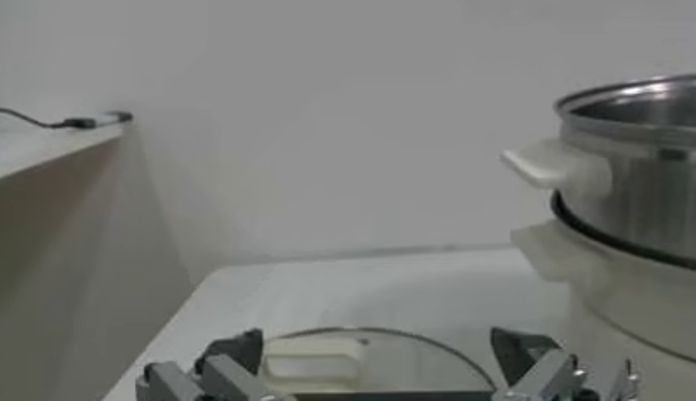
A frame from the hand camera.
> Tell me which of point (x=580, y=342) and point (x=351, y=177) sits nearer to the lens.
point (x=580, y=342)
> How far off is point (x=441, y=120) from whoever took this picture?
~70cm
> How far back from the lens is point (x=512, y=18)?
~66cm
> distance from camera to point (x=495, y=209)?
~73cm
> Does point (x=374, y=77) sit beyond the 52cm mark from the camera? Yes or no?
yes
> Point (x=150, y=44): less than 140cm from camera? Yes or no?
yes
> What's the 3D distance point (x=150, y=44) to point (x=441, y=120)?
~37cm
